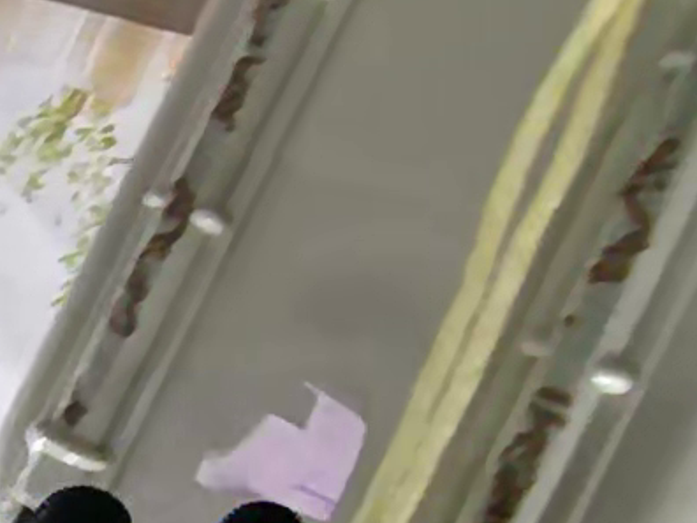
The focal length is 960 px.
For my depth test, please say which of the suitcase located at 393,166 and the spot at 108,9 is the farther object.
The spot at 108,9
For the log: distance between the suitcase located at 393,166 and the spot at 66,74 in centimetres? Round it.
45 cm
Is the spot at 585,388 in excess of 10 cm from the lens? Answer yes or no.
Yes
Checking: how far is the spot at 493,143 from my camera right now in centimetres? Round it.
26 cm
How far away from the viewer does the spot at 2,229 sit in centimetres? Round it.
63 cm
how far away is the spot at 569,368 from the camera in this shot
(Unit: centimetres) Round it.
24 cm
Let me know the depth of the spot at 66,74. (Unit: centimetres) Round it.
65 cm
